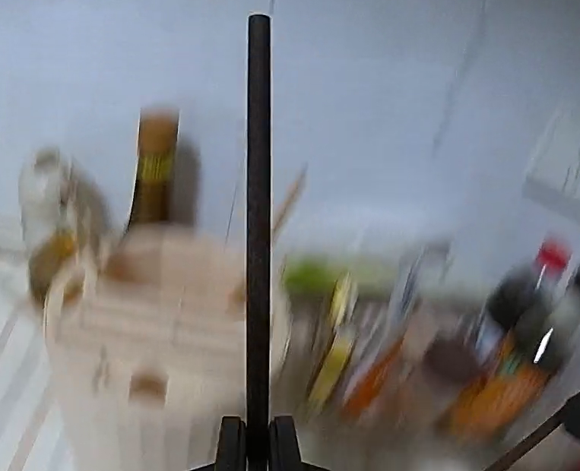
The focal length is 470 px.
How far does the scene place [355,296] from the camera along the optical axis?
0.38 meters

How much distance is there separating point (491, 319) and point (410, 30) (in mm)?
283

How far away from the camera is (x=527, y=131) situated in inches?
15.04

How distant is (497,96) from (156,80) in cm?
29.9

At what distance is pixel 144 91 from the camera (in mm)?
402

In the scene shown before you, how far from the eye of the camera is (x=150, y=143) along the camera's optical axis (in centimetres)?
36.7

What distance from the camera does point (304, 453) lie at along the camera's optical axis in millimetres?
419

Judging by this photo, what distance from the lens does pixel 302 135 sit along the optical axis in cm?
41.8

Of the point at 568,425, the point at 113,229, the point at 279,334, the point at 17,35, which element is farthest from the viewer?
the point at 113,229

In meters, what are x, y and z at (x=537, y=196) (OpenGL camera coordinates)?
(0.245, 0.046, -0.418)

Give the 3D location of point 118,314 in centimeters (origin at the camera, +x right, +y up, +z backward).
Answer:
(-9.8, -4.4, -25.3)

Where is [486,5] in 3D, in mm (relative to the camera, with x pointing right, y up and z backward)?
(160, 191, -323)

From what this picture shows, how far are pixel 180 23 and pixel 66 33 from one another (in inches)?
4.35

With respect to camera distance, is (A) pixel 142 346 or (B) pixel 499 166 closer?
(A) pixel 142 346

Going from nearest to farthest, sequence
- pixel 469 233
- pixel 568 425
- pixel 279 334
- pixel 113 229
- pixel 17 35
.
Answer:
pixel 568 425
pixel 279 334
pixel 17 35
pixel 469 233
pixel 113 229

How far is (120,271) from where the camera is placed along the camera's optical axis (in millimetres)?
285

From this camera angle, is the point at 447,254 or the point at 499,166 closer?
the point at 499,166

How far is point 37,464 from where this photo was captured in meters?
0.34

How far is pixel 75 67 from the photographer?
0.39 metres

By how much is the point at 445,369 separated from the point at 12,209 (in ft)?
1.70

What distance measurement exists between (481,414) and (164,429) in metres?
0.33

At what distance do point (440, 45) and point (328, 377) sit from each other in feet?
0.99
